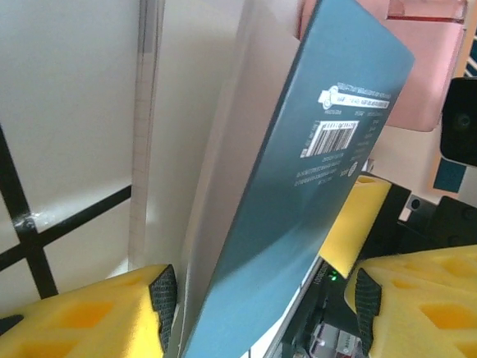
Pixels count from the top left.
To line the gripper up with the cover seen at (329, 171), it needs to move 2.0 cm to the right.
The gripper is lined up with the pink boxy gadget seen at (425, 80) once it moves 7.1 cm to the right and 4.2 cm up.
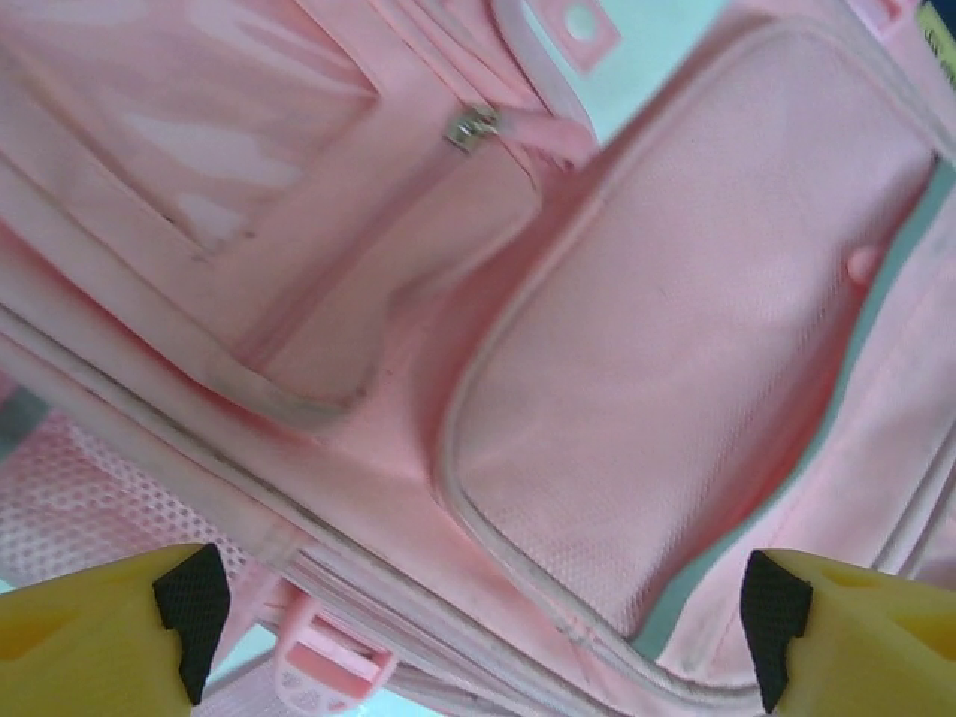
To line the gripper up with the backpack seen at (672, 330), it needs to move 5.9 cm to the right.
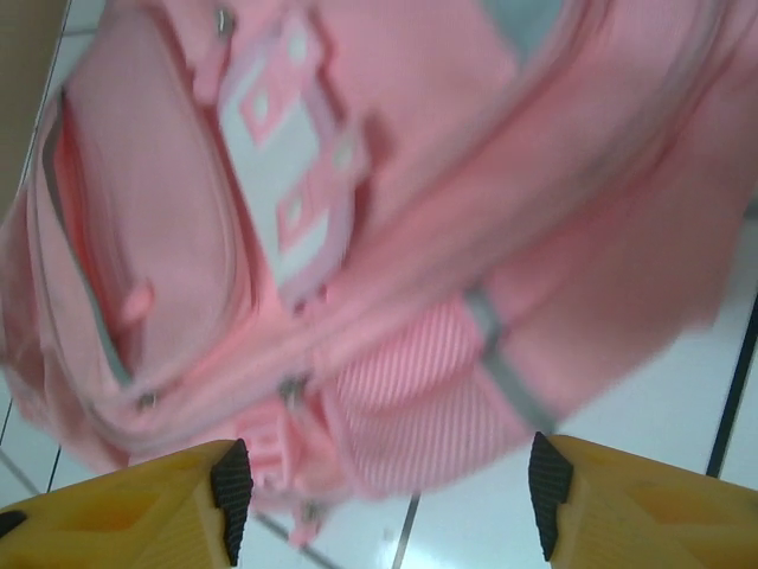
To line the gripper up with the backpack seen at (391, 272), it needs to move 0.2 cm to the right.
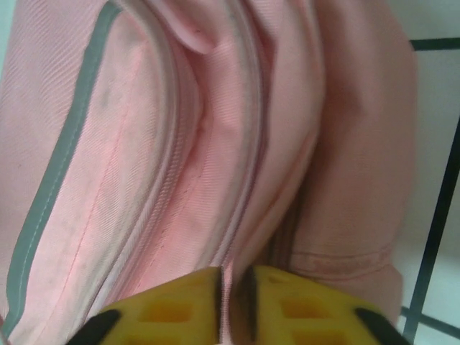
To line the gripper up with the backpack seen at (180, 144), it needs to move 2.1 cm to the left.
